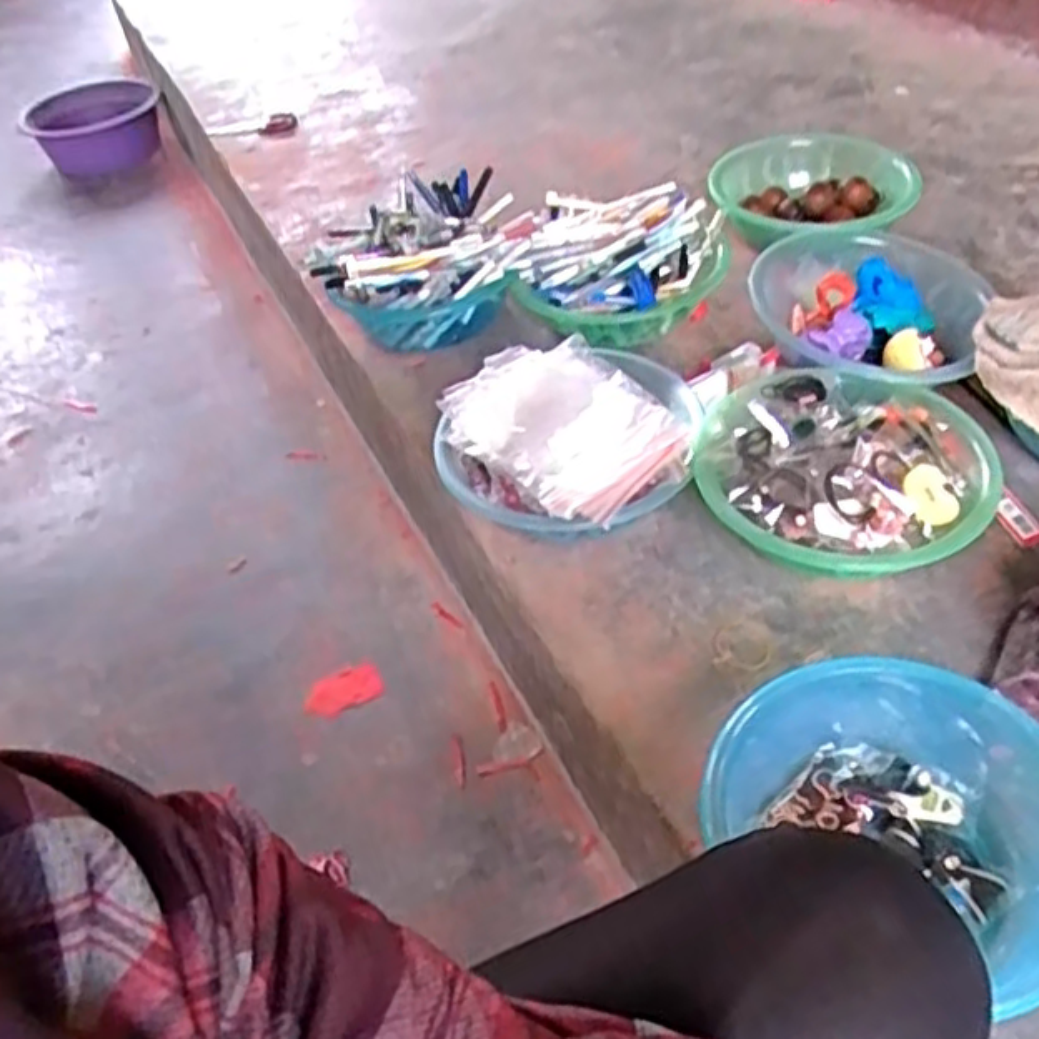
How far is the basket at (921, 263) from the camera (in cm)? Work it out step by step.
Endpoints: (747, 277), (983, 313)
True size: about 23.5 cm
Apparent size = sqrt((983 - 747)^2 + (313 - 277)^2) = 239 px
Focal length: about 970 px
Distance from the camera = focal length * true size / apparent size = 970 * 23.5 / 239 = 95.4 cm
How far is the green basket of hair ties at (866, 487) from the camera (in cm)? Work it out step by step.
Endpoints: (693, 450), (1000, 500)
True size: about 26.4 cm
Apparent size = sqrt((1000 - 693)^2 + (500 - 450)^2) = 311 px
Distance from the camera = focal length * true size / apparent size = 970 * 26.4 / 311 = 82.3 cm
